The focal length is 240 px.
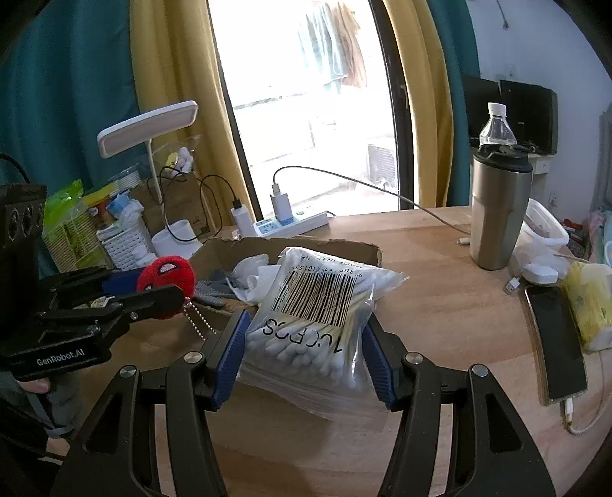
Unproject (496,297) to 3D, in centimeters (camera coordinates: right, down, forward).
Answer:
(24.7, 6.1, 22.1)

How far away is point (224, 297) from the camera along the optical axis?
0.899 feet

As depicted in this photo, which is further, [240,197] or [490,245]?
[240,197]

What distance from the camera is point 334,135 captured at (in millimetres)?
1593

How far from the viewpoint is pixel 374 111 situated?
1.331 m

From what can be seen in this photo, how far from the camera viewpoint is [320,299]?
0.354 ft

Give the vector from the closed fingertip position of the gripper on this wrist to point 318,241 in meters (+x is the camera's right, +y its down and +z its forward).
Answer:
(0.018, -0.046, 0.159)

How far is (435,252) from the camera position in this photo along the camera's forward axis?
1.062 ft

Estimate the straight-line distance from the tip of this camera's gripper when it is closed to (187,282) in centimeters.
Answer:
9.3

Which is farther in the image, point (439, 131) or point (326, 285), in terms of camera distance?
point (439, 131)

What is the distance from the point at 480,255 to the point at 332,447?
0.982 feet

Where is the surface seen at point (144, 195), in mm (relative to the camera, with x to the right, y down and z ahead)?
(-346, -119, 421)

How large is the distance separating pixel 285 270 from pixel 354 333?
0.051m

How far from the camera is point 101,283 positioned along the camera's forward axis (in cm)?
13.4

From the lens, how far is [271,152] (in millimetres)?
1817

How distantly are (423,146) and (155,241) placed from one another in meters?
0.923

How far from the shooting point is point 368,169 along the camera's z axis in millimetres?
1715

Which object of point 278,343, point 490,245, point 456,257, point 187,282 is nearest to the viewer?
point 278,343

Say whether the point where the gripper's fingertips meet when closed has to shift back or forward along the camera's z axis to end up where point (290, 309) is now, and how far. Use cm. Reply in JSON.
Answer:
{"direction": "back", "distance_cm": 2.1}

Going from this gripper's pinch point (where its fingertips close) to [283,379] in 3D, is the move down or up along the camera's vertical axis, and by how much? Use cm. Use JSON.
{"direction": "down", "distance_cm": 2.4}

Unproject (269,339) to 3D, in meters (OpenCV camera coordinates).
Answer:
(-0.015, 0.040, 0.098)

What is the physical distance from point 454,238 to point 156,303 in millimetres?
411

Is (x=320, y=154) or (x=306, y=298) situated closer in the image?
(x=306, y=298)

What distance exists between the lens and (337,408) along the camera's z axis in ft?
0.309

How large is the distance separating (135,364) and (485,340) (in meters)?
0.449

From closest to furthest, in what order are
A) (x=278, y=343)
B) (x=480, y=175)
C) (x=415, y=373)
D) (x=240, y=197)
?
(x=415, y=373) < (x=278, y=343) < (x=480, y=175) < (x=240, y=197)

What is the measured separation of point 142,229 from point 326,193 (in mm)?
1836
